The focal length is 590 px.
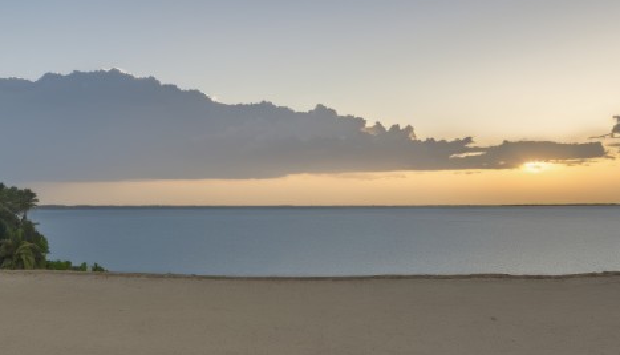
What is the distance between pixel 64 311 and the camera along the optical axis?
37.4ft

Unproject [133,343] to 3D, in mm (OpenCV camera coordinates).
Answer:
(-2838, 2666, 9477)

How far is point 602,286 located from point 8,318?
12349 millimetres

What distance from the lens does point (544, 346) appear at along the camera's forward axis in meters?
9.26

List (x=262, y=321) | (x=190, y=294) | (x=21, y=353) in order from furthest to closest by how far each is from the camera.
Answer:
(x=190, y=294) > (x=262, y=321) > (x=21, y=353)

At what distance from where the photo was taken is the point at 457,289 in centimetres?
1301

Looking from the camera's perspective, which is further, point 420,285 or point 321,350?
point 420,285

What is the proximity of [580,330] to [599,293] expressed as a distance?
9.88 ft

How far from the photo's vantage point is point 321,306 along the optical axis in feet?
38.6

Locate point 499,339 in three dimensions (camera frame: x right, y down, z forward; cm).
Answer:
(308, 263, 961)

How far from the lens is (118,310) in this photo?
11.5 metres

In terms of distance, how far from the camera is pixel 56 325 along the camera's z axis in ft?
34.4

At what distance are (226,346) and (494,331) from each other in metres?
4.50

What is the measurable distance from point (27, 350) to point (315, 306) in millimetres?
5202

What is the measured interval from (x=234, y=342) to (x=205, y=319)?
4.87ft

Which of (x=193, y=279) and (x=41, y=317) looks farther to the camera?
(x=193, y=279)

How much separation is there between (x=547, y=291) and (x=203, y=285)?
7629mm

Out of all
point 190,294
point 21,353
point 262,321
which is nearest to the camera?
point 21,353

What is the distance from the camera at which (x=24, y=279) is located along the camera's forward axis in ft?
45.8

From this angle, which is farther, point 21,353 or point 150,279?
point 150,279

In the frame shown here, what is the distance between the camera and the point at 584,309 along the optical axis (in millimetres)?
11463

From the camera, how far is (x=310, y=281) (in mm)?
14115

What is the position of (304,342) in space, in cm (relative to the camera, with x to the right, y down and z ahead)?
(-9, 265, 953)
